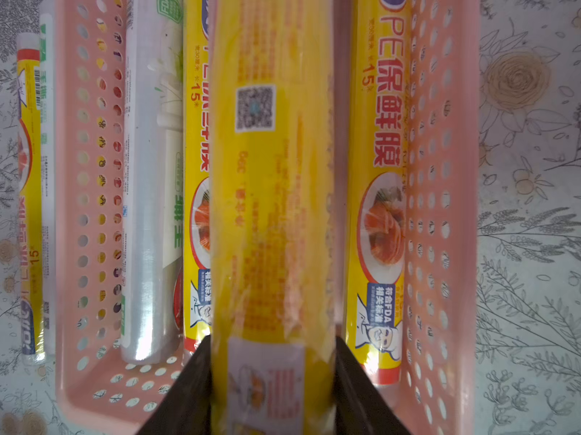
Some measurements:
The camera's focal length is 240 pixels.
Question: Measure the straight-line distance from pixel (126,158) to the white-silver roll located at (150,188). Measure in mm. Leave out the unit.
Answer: 33

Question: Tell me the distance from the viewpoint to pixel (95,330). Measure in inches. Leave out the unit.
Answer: 7.3

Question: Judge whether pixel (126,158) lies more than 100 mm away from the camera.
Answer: Yes

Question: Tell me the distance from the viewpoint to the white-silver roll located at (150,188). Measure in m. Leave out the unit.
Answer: 0.191

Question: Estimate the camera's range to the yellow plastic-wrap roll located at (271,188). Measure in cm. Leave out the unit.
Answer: 6.8

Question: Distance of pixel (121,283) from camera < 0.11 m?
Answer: No

